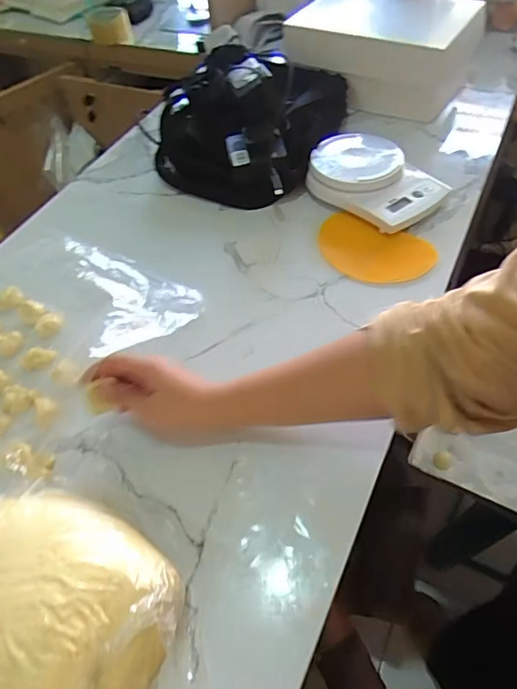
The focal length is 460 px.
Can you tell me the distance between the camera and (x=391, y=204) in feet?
2.00

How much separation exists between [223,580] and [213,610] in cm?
2.3

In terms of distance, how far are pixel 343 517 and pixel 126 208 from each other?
21.99 inches

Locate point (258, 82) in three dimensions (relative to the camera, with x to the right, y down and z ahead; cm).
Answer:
(-0.1, -38.4, 67.7)

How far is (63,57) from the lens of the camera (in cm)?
122.3

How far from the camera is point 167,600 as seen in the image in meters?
0.34

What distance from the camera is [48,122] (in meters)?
1.21

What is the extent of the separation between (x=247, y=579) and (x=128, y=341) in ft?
0.85

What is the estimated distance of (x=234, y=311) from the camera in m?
0.55

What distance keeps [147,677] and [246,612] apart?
85 mm

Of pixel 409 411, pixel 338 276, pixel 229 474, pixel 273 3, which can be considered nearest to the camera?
pixel 409 411

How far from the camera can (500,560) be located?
92.8 centimetres

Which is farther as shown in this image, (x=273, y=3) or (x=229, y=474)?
(x=273, y=3)

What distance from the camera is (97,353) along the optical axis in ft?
1.53

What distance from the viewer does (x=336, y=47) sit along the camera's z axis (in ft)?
2.42

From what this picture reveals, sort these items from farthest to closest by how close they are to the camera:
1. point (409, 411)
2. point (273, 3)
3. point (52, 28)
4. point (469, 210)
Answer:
1. point (52, 28)
2. point (273, 3)
3. point (469, 210)
4. point (409, 411)

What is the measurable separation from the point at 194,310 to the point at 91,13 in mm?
989

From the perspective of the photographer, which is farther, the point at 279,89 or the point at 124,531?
the point at 279,89

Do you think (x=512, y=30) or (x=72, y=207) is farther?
(x=512, y=30)

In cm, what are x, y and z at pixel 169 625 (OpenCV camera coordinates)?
(-6.6, 20.9, 34.3)

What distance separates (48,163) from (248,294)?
3.080 ft

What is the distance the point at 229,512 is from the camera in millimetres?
421

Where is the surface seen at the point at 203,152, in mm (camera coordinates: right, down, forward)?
(-81, -285, 684)
